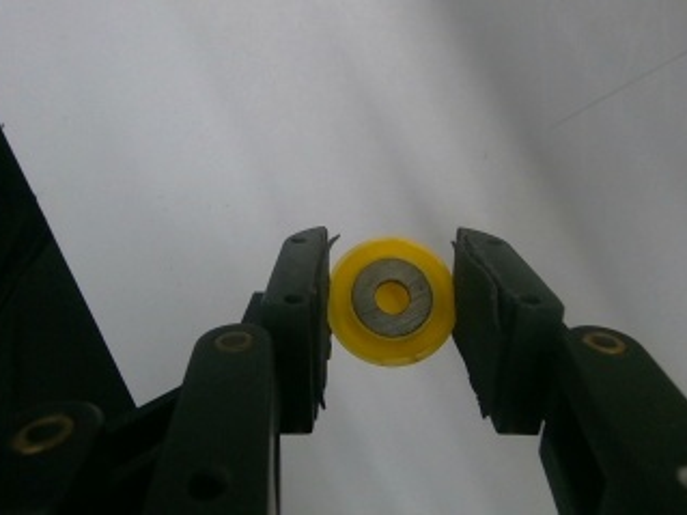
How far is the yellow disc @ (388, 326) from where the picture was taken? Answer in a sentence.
Seen from the camera, the yellow disc @ (388, 326) lies at a depth of 8.6 cm.
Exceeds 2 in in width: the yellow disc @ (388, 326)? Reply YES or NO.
NO.
